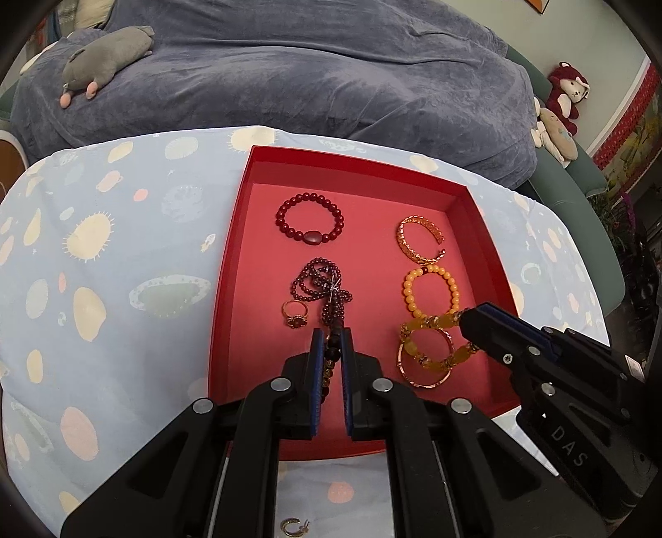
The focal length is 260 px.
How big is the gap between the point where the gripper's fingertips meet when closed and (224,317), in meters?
0.072

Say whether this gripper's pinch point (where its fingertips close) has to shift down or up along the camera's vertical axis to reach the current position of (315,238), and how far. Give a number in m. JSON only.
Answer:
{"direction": "up", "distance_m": 0.062}

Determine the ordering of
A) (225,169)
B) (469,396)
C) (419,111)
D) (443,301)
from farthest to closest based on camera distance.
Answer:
(419,111) → (225,169) → (443,301) → (469,396)

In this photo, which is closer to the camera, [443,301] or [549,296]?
[443,301]

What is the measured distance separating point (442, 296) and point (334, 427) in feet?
0.517

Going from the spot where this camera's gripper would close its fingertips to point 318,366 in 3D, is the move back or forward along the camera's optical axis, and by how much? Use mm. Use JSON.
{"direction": "back", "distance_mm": 39}

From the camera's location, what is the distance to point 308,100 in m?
0.595

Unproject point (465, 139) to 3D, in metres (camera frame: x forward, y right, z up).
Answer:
(0.739, 0.482, 0.465)

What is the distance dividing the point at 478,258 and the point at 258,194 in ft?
0.783

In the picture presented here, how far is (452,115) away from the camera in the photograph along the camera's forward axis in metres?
0.700

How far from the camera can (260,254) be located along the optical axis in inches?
8.24

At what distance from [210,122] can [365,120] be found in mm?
453

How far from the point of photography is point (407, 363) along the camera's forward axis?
0.192m

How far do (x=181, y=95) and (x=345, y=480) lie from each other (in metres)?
0.840

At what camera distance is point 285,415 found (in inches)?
2.75

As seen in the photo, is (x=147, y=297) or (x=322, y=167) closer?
(x=147, y=297)

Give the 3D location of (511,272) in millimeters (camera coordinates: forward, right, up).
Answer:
(286, 245, -4)

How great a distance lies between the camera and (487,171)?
0.850 m

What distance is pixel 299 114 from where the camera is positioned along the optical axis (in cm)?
61.8

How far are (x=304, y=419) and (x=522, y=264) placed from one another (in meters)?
0.377

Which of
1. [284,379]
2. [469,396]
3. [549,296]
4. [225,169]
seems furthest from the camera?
[549,296]

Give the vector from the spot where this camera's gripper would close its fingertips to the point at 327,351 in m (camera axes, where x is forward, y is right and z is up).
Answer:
(0.002, -0.002, -0.010)

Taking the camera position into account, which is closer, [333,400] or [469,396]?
[333,400]

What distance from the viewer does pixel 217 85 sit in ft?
1.668

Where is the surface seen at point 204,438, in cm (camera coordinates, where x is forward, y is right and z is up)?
(5.3, -3.5, -4.7)

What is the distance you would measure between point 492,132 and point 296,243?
0.991m

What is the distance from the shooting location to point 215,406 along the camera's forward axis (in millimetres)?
66
